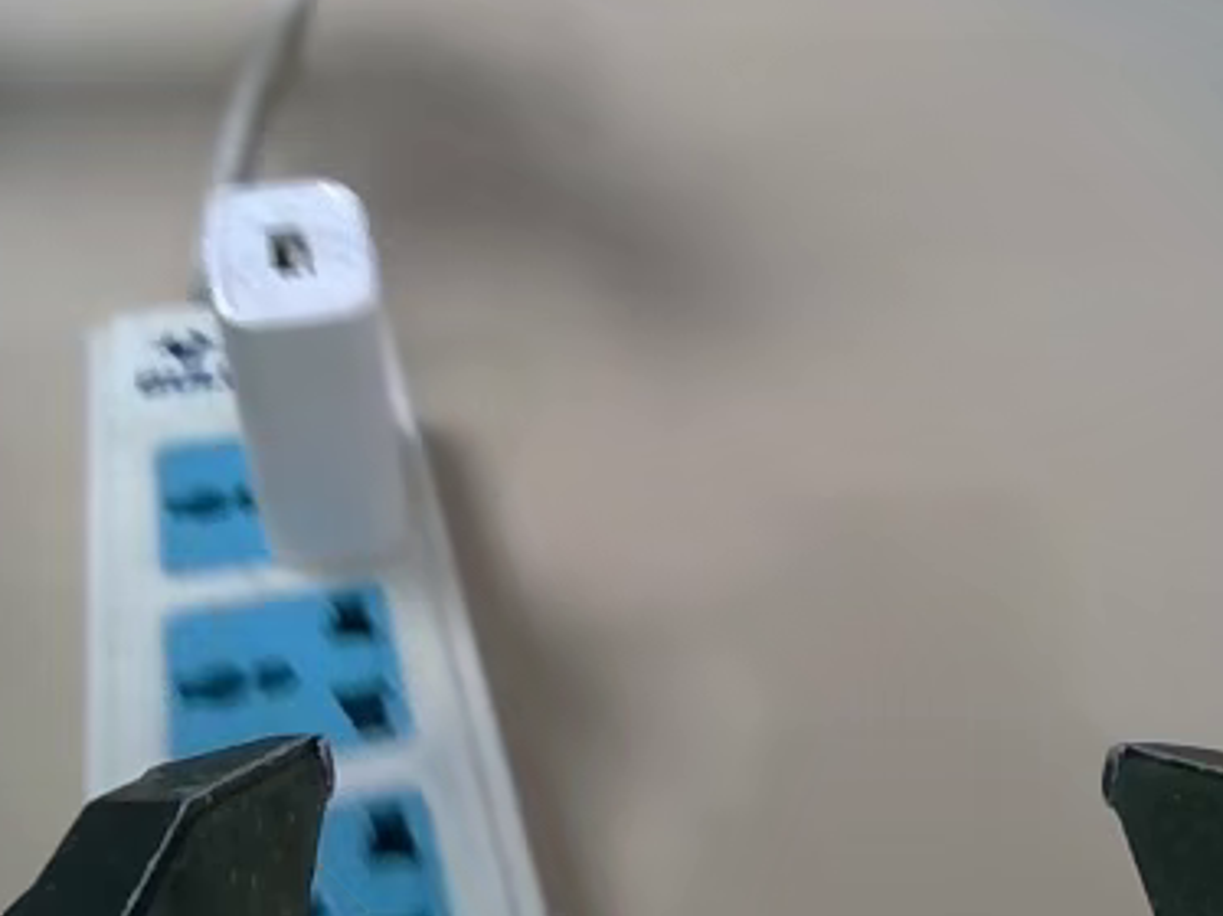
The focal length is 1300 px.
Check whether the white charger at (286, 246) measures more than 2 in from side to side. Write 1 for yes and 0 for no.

0

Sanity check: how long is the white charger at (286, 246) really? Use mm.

Approximately 55 mm

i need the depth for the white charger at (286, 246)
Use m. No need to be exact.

Approximately 0.18 m

